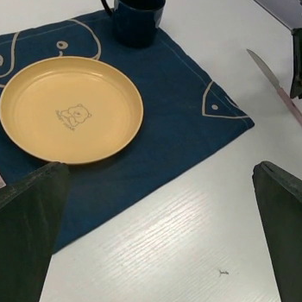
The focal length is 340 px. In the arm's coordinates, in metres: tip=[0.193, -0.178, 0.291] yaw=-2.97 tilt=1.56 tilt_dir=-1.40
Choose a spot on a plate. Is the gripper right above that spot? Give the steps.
Plate: pixel (71, 109)
Where the gripper would land: (109, 301)
Gap right in the picture ≈ -0.087 m
Gap up in the picture ≈ 0.254 m
Picture right, in the arm's axes = (cos(yaw), sin(yaw)) = (cos(-2.97), sin(-2.97)) = (-0.985, -0.171)
Picture up, in the arm's axes = (-sin(yaw), cos(yaw)) = (0.171, -0.985)
Move = gap right · picture right + gap up · picture up = -0.087 · (-0.985, -0.171) + 0.254 · (0.171, -0.985) = (0.129, -0.235) m
New position = tip + move = (0.193, -0.178) + (0.129, -0.235) = (0.322, -0.413) m
Length of the move = √(0.129² + (-0.235)²) = 0.268 m
Lined up (within 0.02 m)? 0.268 ≥ 0.02, so no
